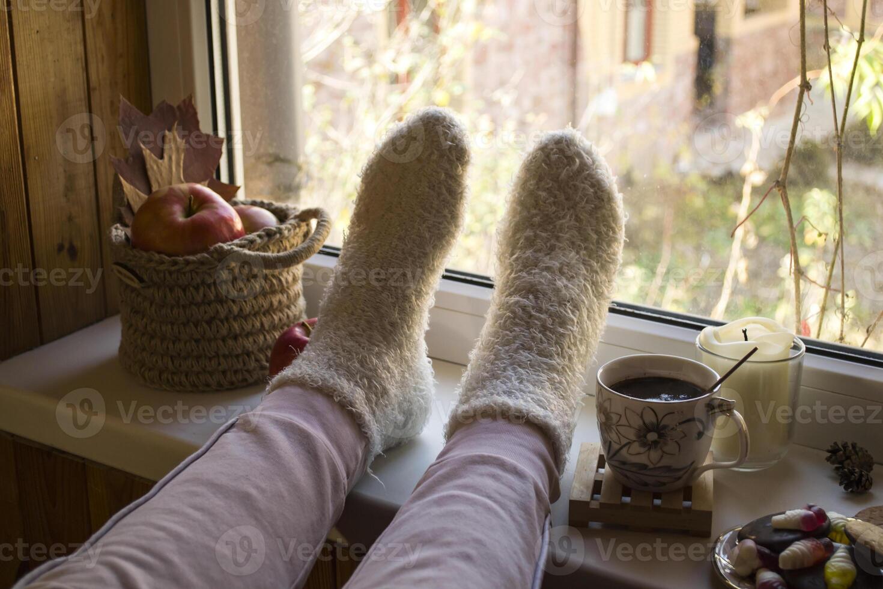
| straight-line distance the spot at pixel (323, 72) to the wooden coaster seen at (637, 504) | 24.0 in. |
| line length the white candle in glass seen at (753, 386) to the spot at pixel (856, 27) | 11.7 in. |
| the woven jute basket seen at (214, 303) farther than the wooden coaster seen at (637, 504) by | 5.2 in. |
